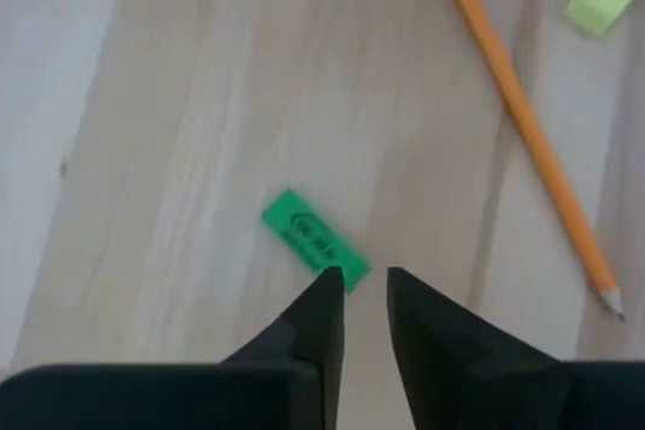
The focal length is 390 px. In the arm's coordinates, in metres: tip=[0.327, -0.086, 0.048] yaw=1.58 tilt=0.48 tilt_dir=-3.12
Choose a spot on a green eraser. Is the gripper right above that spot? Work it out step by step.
Green eraser: at (313, 239)
Where the gripper would land: (357, 281)
Gap right in the image ≈ -0.018 m
Gap up in the image ≈ 0.017 m
Image right, in the arm's axes = (cos(yaw), sin(yaw)) = (cos(1.58), sin(1.58)) = (-0.009, 1.000)
Image up, in the arm's axes = (-sin(yaw), cos(yaw)) = (-1.000, -0.009)
Move = gap right × image right + gap up × image up = -0.018 × (-0.009, 1.000) + 0.017 × (-1.000, -0.009) = (-0.017, -0.018) m
New position = tip + move = (0.327, -0.086) + (-0.017, -0.018) = (0.310, -0.104) m
Distance to move = √((-0.017)² + (-0.018)²) = 0.025 m
Lined up (within 0.02 m)? 0.025 ≥ 0.02, so no
